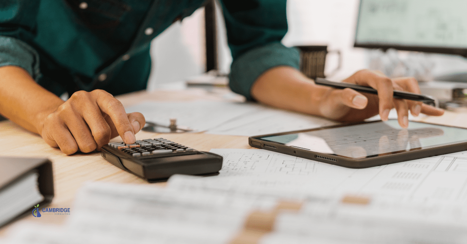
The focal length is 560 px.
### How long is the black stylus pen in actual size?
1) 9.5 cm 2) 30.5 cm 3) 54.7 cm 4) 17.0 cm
4)

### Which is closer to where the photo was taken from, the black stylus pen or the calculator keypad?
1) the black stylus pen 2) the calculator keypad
2)

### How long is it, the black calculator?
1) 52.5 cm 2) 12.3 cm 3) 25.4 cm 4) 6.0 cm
2)

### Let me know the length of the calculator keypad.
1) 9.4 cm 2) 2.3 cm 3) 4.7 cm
1)

